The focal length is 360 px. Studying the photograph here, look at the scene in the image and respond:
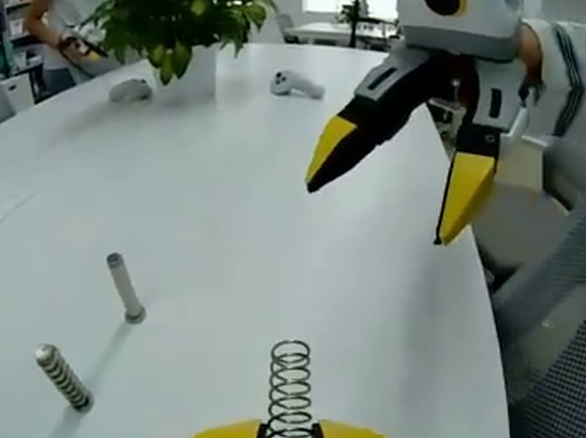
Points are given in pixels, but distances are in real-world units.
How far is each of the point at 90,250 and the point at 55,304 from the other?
0.246ft

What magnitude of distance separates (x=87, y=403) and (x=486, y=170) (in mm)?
267

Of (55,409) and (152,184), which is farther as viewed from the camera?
(152,184)

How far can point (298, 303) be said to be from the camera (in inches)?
10.55

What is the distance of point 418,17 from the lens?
0.19m

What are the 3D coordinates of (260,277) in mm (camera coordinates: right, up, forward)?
(-27, -48, 291)

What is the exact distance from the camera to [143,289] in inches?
10.84

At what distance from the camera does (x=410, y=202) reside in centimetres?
39.9

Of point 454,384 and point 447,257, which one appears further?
point 447,257

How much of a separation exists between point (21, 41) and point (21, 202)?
5717 millimetres

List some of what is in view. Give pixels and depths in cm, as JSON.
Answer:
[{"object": "potted plant", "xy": [172, 11], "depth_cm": 59.0}, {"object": "bare pin", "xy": [126, 287], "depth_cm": 23.0}]

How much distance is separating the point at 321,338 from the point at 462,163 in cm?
15.0

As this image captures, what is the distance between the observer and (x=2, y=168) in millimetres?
515

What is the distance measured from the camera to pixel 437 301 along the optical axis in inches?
10.62

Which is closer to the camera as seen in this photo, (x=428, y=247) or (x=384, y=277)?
(x=384, y=277)

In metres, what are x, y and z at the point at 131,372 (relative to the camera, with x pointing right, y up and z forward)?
(-0.109, -0.101, 0.208)

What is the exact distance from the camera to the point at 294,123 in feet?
2.03

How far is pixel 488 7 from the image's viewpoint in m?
0.15
